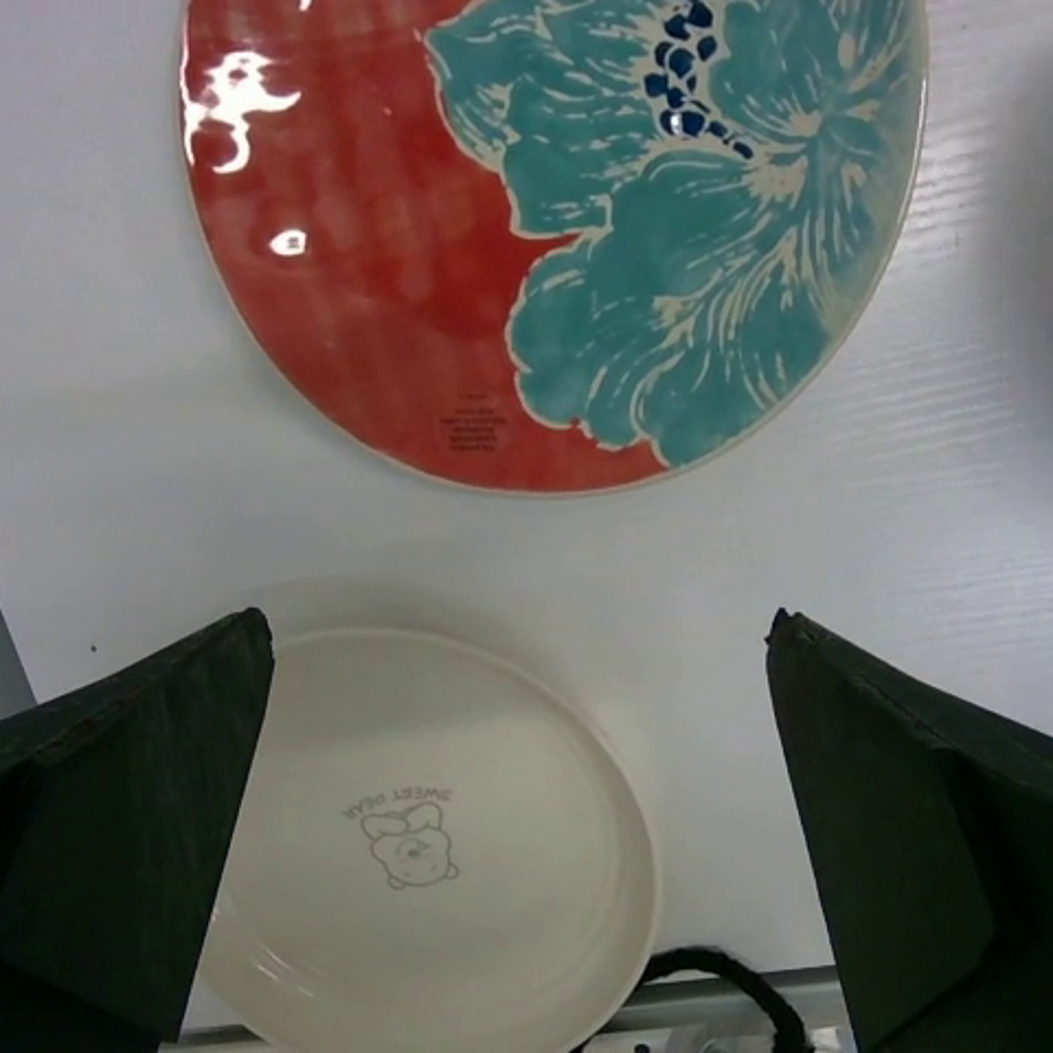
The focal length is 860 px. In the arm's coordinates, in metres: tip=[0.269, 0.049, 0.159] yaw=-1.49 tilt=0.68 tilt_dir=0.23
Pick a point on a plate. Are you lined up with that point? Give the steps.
Plate: pixel (549, 242)
Going straight down, the gripper lands at: (582, 505)
Offset right in the picture ≈ -0.011 m
Offset up in the picture ≈ 0.082 m
Picture right, in the arm's axes = (cos(yaw), sin(yaw)) = (cos(-1.49), sin(-1.49)) = (0.081, -0.997)
Picture up, in the arm's axes = (-sin(yaw), cos(yaw)) = (0.997, 0.081)
Move = offset right × picture right + offset up × picture up = -0.011 × (0.081, -0.997) + 0.082 × (0.997, 0.081) = (0.081, 0.018) m
New position = tip + move = (0.269, 0.049) + (0.081, 0.018) = (0.350, 0.067) m
Distance to move = √(0.081² + 0.018²) = 0.083 m
Lined up (within 0.02 m)? 0.083 ≥ 0.02, so no
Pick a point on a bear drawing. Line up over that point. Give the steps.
Bear drawing: pixel (411, 845)
Going straight down, the gripper lands at: (582, 505)
Offset right in the picture ≈ -0.071 m
Offset up in the picture ≈ -0.142 m
Picture right, in the arm's axes = (cos(yaw), sin(yaw)) = (cos(-1.49), sin(-1.49)) = (0.081, -0.997)
Picture up, in the arm's axes = (-sin(yaw), cos(yaw)) = (0.997, 0.081)
Move = offset right × picture right + offset up × picture up = -0.071 × (0.081, -0.997) + (-0.142) × (0.997, 0.081) = (-0.147, 0.059) m
New position = tip + move = (0.269, 0.049) + (-0.147, 0.059) = (0.122, 0.108) m
Distance to move = √((-0.147)² + 0.059²) = 0.158 m
Lined up already (within 0.02 m)? 0.158 ≥ 0.02, so no
